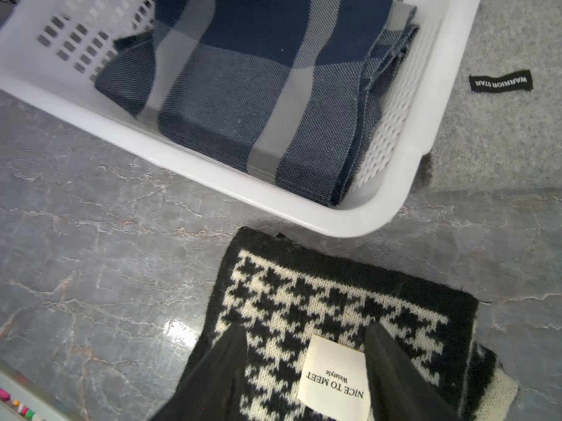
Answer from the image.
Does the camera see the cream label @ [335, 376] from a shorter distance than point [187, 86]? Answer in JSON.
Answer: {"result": true}
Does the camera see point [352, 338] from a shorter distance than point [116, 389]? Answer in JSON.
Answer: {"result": true}
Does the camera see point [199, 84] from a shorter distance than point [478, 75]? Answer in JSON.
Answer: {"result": false}
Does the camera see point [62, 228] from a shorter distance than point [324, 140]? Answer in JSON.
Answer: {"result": false}
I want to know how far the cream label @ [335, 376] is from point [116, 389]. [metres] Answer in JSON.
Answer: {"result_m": 0.204}
